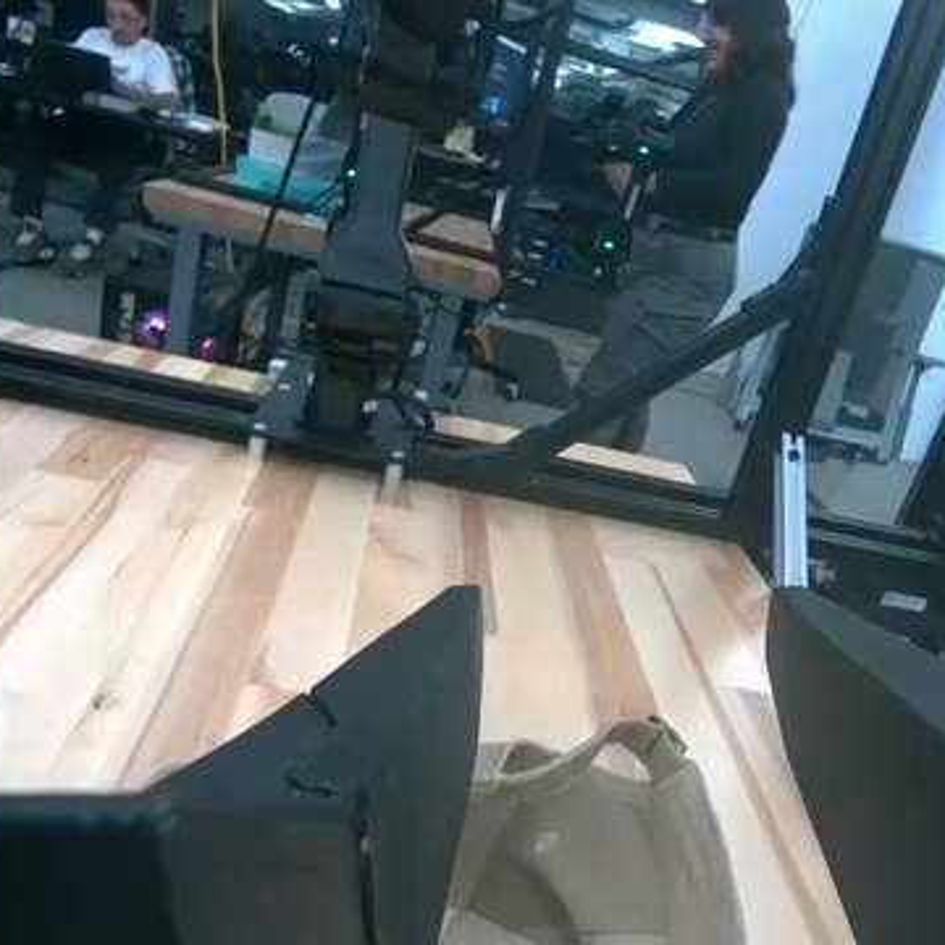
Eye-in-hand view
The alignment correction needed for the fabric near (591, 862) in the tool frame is 0.2 cm right and 16.9 cm down.
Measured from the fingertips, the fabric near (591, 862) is 21.6 cm away.
